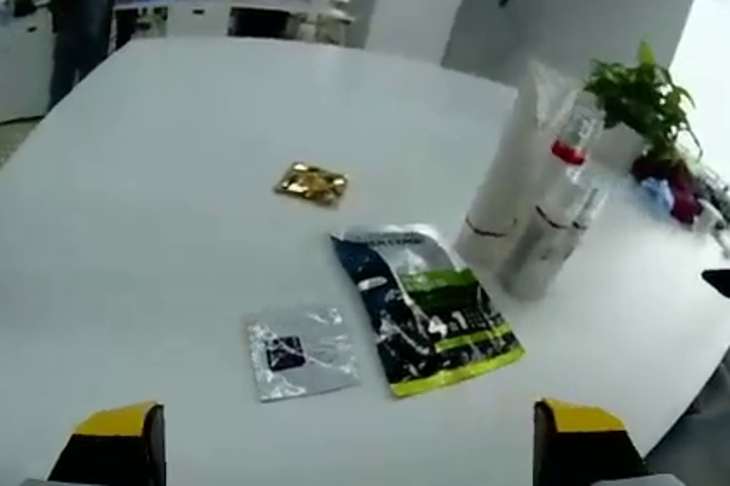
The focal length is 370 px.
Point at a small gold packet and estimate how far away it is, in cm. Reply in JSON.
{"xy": [312, 184], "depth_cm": 36.6}
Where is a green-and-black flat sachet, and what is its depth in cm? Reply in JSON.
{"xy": [426, 310], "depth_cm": 26.6}
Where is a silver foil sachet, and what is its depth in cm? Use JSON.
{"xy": [301, 351], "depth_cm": 22.3}
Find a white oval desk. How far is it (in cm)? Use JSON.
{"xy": [130, 241], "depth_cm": 26.0}
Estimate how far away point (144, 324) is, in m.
0.210
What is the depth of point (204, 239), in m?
0.279
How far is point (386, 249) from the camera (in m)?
0.307
